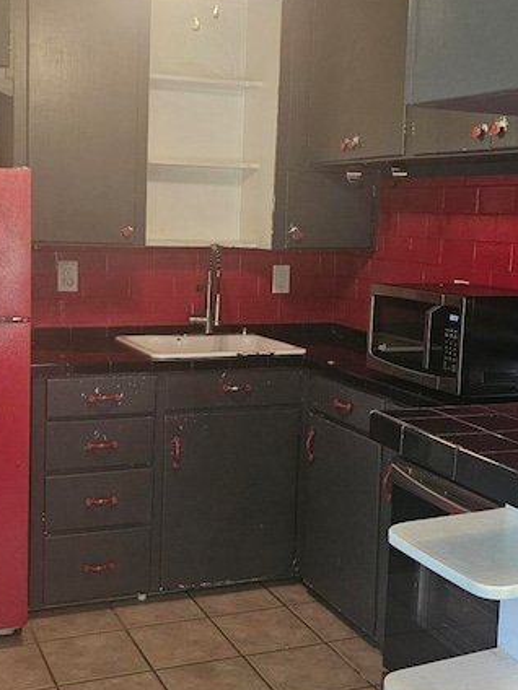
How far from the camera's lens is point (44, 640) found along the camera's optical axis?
3156mm

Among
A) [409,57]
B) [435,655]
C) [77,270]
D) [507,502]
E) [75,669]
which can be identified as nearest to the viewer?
[507,502]

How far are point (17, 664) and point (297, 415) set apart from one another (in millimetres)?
1296

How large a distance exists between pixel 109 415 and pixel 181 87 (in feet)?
4.71

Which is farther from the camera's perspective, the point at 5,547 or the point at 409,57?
the point at 5,547

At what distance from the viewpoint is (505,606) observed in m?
1.69

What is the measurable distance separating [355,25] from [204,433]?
160cm

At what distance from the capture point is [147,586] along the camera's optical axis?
3429 mm

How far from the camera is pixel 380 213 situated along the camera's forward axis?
393cm

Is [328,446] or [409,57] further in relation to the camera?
[328,446]

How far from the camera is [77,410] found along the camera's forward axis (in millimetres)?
3228

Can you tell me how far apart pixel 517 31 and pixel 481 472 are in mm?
613

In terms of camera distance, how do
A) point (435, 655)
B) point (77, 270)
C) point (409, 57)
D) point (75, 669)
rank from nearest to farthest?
point (409, 57)
point (435, 655)
point (75, 669)
point (77, 270)

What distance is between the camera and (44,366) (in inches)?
124

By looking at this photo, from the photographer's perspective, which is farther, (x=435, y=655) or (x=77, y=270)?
(x=77, y=270)

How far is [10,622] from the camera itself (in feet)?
10.2

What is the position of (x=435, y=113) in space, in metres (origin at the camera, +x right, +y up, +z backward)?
(0.57, 0.75, -3.00)

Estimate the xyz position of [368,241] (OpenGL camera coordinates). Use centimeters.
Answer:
(46, 44, -392)

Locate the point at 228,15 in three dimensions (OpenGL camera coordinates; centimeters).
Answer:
(-13, 138, -385)

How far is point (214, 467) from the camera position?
3448 millimetres

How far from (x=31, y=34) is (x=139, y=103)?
1.51 feet

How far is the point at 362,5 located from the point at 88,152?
1.13 metres

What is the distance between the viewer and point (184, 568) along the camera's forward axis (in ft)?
11.4
